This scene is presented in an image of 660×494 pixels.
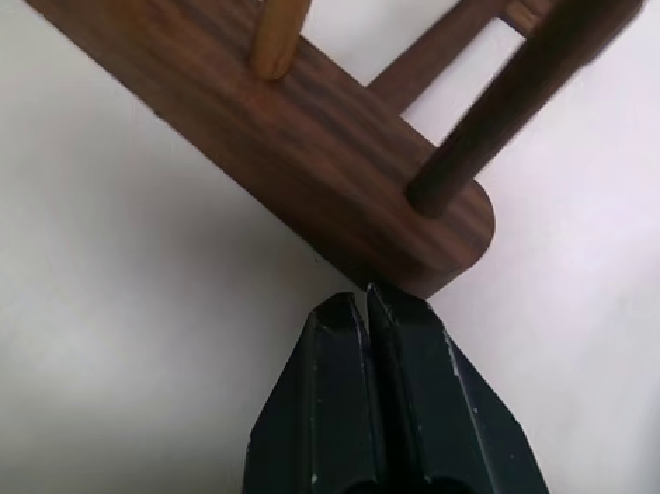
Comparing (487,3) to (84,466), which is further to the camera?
(487,3)

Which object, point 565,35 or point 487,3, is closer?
point 565,35

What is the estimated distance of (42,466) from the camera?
0.08m

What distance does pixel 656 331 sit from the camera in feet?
0.39

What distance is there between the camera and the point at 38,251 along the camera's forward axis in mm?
93

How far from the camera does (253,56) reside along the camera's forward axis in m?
0.09

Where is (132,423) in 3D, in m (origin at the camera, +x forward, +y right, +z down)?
(0.086, -0.032, 0.028)

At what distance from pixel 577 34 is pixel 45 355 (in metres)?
0.09

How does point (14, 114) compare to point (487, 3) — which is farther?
point (487, 3)

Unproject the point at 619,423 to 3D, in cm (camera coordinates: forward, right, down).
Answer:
(10.9, 5.6, 3.4)

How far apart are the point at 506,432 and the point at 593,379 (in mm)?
57

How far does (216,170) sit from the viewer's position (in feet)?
0.36

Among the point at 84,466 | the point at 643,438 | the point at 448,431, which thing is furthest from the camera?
the point at 643,438

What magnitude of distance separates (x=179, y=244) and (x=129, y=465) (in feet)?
0.13

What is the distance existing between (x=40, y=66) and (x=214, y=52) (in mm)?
40

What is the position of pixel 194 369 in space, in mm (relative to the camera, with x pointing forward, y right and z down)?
(93, -23, 21)

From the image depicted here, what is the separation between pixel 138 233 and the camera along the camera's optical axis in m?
0.10

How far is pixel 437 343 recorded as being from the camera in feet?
0.24

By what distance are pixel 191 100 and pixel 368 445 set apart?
0.07 meters

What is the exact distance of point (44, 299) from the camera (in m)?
0.09

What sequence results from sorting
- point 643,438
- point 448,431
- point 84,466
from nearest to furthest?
1. point 448,431
2. point 84,466
3. point 643,438

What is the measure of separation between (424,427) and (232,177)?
6.5 cm

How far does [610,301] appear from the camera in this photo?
0.12 m
